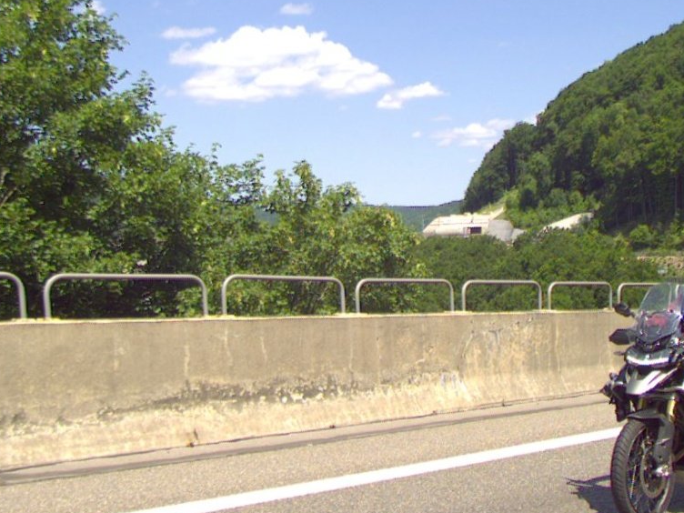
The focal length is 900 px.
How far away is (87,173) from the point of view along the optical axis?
14634 millimetres

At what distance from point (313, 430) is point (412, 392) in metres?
1.75

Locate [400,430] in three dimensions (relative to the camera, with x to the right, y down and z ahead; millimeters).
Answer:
(610, 1752, 9360)

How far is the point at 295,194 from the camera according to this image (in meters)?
17.5

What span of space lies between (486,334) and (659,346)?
5699 mm

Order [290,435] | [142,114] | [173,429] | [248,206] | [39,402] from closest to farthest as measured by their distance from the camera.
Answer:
[39,402] < [173,429] < [290,435] < [142,114] < [248,206]

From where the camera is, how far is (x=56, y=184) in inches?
717

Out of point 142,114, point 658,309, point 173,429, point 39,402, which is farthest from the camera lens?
point 142,114

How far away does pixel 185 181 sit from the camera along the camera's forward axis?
16067 mm

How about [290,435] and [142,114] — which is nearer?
[290,435]

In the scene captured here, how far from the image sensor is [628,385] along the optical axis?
621 cm

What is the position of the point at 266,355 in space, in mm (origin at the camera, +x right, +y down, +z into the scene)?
(-781, 978, 9284)

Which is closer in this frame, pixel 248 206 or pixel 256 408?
pixel 256 408

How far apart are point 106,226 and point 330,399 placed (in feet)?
23.9

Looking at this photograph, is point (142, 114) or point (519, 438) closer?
point (519, 438)

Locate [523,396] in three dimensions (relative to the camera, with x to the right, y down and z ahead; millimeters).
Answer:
(2361, 1757, 11781)

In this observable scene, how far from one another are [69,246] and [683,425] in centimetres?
988

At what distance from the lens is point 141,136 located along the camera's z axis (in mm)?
15978

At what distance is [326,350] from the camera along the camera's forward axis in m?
9.81

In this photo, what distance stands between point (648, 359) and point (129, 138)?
11.7 meters

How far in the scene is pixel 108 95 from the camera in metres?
14.2

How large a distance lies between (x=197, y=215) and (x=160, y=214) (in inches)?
27.1

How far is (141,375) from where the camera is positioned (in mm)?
8281
